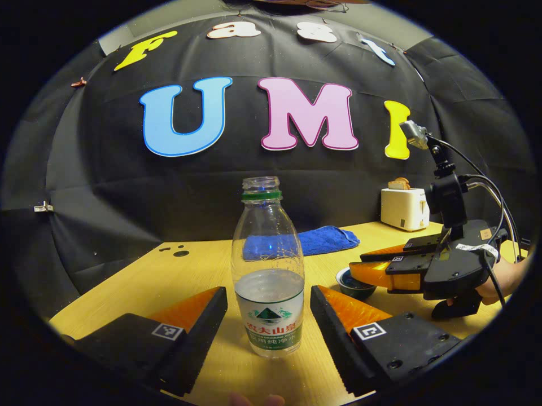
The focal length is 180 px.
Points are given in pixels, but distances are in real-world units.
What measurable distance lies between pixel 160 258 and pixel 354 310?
56.0 cm

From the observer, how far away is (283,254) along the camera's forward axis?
12.9 centimetres

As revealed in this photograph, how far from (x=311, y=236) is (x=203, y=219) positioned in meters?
0.357

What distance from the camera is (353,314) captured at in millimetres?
89

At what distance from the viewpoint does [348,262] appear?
39.2cm

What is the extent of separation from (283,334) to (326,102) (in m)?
0.690

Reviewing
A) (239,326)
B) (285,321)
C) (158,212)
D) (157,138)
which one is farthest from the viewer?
(158,212)

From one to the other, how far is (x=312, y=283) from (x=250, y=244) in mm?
267

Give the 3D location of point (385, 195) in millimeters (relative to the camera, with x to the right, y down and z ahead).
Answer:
(466, -35, 637)

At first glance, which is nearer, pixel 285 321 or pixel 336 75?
pixel 285 321

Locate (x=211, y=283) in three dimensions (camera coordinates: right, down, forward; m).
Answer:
(-0.129, 0.199, 0.346)

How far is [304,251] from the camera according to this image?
1.554ft

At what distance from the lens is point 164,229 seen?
57.2 centimetres

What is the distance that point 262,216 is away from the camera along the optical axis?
0.434 ft

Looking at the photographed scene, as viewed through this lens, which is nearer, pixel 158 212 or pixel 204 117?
pixel 204 117

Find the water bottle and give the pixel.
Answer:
(269, 270)

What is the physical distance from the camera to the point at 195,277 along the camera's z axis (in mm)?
372

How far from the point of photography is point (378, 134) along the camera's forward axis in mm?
585
